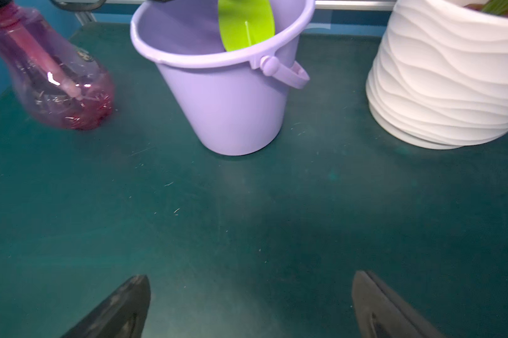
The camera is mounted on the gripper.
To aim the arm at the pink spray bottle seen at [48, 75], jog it thirty-one centimetres to the left and seven centimetres up.
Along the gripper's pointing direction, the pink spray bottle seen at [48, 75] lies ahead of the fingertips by twenty-nine centimetres.
